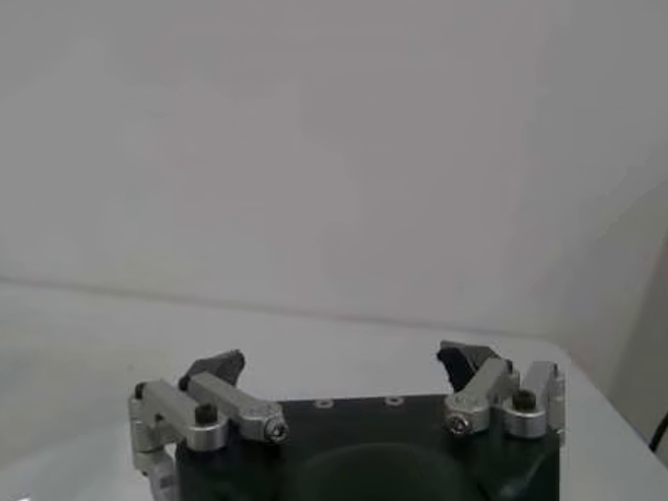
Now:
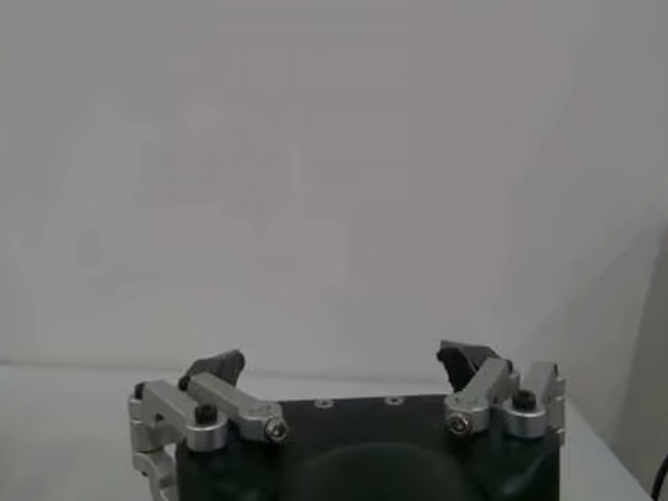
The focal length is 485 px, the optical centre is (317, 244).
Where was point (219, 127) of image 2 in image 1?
[206, 22]
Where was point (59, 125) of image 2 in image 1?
[26, 10]
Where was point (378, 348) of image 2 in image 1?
[367, 283]
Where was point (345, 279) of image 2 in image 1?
[337, 205]
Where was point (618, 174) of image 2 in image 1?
[648, 104]
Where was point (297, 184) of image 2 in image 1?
[290, 94]
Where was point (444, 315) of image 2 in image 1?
[440, 251]
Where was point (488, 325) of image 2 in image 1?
[487, 265]
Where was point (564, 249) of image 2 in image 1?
[578, 185]
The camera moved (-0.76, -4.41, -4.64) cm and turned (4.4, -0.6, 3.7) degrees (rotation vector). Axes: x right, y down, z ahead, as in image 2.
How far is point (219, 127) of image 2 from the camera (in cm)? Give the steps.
Same point in image 1: (206, 22)
Lens distortion: small
Without the rotation = (206, 22) rotated by (-4.4, 0.6, -3.7) degrees = (202, 73)
Parallax in y = 73 - 127 = -54 px
Pixels from centre = 73 - 244 = -171 px
Depth = (focal length · move down - pixels from centre · move ahead) / parallax = (485 · (-4.41) - (-171) · (-4.64)) / (-54) = (-2138.85 - 793.44) / (-54) = -2932.29 / (-54) = 54.3 cm
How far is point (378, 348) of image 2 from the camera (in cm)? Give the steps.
Same point in image 1: (367, 283)
Lens distortion: small
Without the rotation = (367, 283) rotated by (-4.4, 0.6, -3.7) degrees = (376, 317)
Parallax in y = 317 - 348 = -31 px
Pixels from centre = 317 - 244 = 73 px
Depth = (focal length · move down - pixels from centre · move ahead) / parallax = (485 · (-4.41) - 73 · (-4.64)) / (-31) = (-2138.85 - (-338.72)) / (-31) = -1800.13 / (-31) = 58.1 cm
